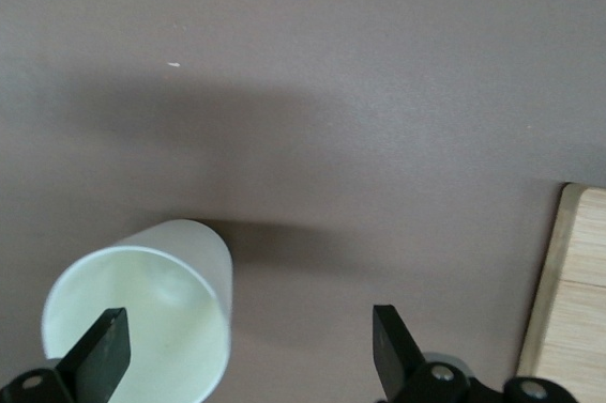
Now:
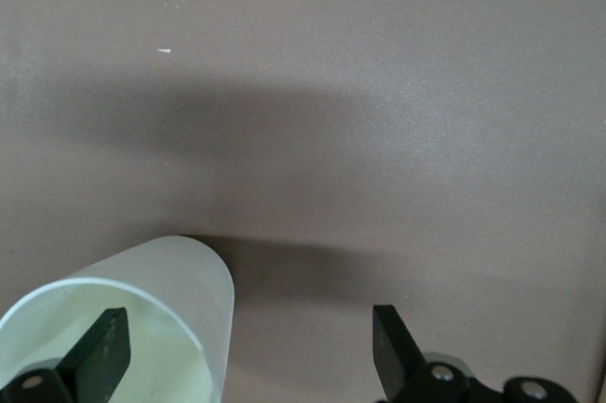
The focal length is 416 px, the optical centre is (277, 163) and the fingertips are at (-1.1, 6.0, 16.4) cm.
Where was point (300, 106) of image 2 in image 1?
[286, 111]
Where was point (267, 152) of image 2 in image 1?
[258, 149]
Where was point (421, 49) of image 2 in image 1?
[385, 67]
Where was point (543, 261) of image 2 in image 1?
[481, 238]
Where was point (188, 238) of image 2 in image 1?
[193, 222]
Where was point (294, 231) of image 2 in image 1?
[282, 215]
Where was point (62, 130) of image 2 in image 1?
[84, 131]
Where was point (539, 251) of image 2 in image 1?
[478, 230]
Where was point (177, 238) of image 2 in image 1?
[183, 222]
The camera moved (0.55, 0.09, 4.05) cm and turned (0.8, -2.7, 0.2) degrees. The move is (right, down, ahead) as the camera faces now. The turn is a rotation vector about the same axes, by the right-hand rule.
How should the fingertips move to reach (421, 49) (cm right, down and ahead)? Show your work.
Match in image 1: (385, 67)
Lens distortion: small
Without the rotation = (385, 67) rotated by (-0.8, 2.7, -0.2) degrees = (405, 71)
Disparity in y = 71 - 49 = 22 px
Pixels from centre = 71 - 163 = -92 px
Depth = (focal length * move down - pixels from centre * move ahead) / disparity = (416 * 0.09 - (-92) * 4.05) / 22 = (37.44 - (-372.6)) / 22 = 410.04 / 22 = 18.6 cm
Right of the camera = (x - centre x) * depth / focal length = (421 - 277) * 18.6 / 416 = 6.4 cm
Down from the camera = (y - centre y) * depth / focal length = (49 - 163) * 18.6 / 416 = -5.1 cm
Offset = (right, down, depth) - fingertips = (6.4, -5.1, 18.6) - (-1.1, 6.0, 16.4) = (7.5, -11.1, 2.2) cm
Would the fingertips close on that exact spot? no
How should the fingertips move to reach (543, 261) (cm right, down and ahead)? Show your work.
Match in image 1: (481, 238)
Lens distortion: small
Without the rotation = (481, 238) rotated by (-0.8, 2.7, -0.2) degrees = (507, 245)
Disparity in x = 507 - 543 = -36 px
Pixels from centre = 507 - 277 = 230 px
Depth = (focal length * move right - pixels from centre * move ahead) / disparity = (416 * 0.55 - 230 * 4.05) / (-36) = (228.8 - 931.5) / (-36) = -702.7 / (-36) = 19.5 cm
Right of the camera ~ 12.6 cm
Down from the camera ~ 4.7 cm
Offset = (right, down, depth) - fingertips = (12.6, 4.7, 19.5) - (-1.1, 6.0, 16.4) = (13.7, -1.3, 3.1) cm
Would the fingertips close on that exact spot? no
